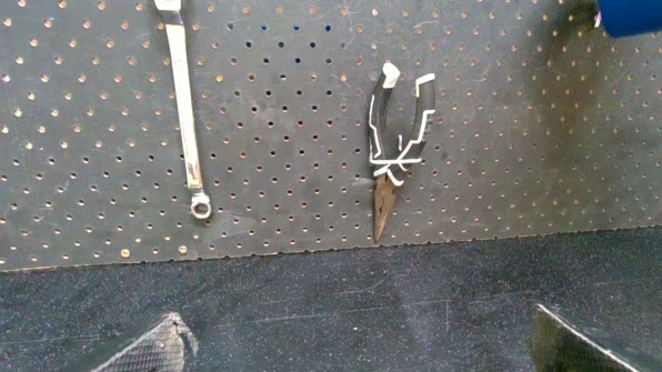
Tool tip moves 10 cm along its heading. Still short of the wrench afterwards? Yes or no?
yes
How big is the gap between the gripper tips and the pegboard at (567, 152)?
~36.5 cm
Before grasping the wrench, does the gripper need to go left? Yes or no?
yes
